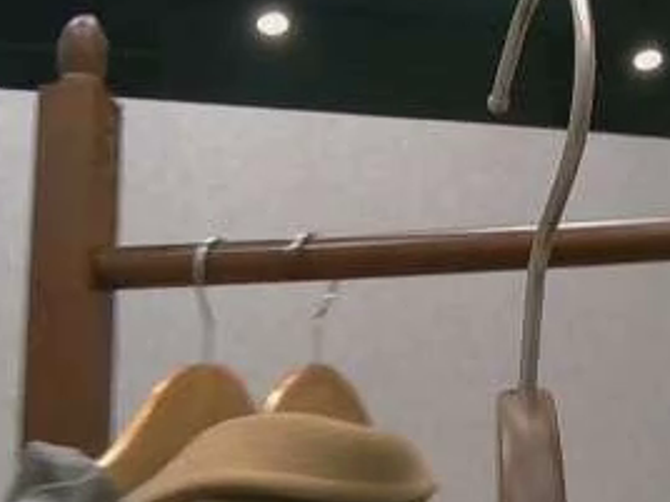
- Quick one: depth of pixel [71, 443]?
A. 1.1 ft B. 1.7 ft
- B.
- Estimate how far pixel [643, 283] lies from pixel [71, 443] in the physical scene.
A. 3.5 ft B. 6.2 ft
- B.
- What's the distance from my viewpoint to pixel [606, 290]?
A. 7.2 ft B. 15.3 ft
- A.
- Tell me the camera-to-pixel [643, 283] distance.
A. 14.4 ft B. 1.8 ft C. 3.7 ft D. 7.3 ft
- D.
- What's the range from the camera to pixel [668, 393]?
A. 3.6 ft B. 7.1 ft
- B.
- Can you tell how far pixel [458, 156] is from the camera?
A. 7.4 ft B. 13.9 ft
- A.
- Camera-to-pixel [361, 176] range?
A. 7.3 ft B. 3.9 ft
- A.
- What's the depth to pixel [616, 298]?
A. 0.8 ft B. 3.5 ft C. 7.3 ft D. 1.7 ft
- C.
